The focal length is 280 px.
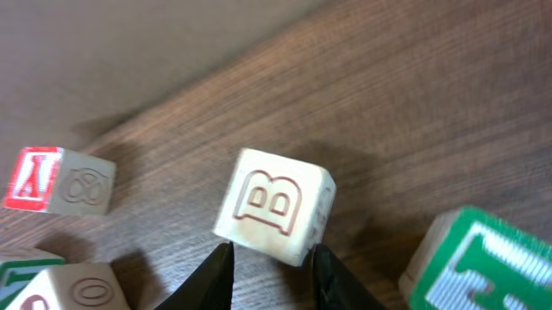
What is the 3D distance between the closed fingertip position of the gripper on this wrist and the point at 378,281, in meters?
0.039

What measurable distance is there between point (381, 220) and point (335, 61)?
74mm

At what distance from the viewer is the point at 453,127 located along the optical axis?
0.105 m

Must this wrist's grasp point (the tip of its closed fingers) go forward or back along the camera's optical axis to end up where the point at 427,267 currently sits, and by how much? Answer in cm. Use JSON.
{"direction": "back", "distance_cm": 2.7}

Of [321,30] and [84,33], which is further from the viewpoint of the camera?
[321,30]

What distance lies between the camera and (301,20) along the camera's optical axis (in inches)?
5.67

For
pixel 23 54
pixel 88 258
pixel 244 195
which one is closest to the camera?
pixel 244 195

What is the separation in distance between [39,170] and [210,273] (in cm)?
11.5

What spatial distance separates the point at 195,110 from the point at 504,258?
0.451 feet

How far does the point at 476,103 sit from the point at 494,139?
15 mm

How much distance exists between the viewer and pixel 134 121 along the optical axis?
0.164 meters

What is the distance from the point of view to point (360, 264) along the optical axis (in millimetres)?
103

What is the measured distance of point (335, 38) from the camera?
13.4 centimetres

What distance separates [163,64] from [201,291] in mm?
117

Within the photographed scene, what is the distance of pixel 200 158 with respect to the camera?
14.1 centimetres

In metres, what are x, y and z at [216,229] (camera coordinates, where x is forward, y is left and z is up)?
(0.093, 0.019, -0.025)

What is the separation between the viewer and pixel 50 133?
157 millimetres

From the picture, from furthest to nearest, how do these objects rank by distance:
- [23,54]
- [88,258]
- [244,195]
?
[88,258], [23,54], [244,195]

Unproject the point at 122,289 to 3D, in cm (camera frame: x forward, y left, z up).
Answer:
(13.4, 7.3, -6.6)

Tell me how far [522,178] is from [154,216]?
0.153m

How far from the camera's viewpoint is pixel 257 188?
92 mm

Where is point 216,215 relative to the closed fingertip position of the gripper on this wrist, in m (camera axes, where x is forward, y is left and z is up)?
(0.034, 0.026, 0.006)

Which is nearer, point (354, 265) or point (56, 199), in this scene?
point (354, 265)

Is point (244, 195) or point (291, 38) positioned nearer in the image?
point (244, 195)

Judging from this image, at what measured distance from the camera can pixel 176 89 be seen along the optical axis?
0.159m

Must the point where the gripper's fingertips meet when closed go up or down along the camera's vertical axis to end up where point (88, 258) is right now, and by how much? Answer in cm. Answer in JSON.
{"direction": "down", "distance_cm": 2.1}

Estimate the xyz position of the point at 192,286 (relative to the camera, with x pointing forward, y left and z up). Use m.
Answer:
(0.064, 0.018, -0.030)
